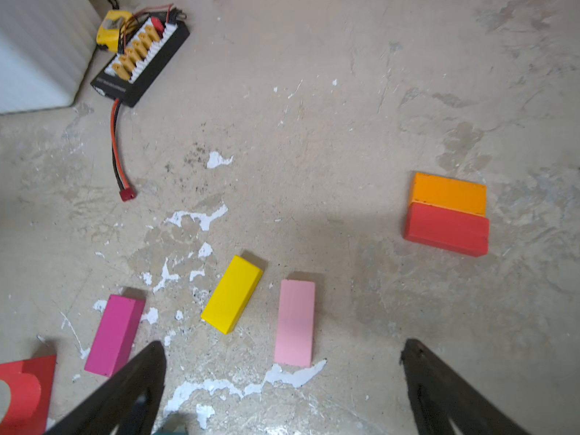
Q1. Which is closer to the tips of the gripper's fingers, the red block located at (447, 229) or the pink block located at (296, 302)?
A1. the pink block

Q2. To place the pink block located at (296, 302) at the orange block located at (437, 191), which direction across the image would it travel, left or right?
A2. right

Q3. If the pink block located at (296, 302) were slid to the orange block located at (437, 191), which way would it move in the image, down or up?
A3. up

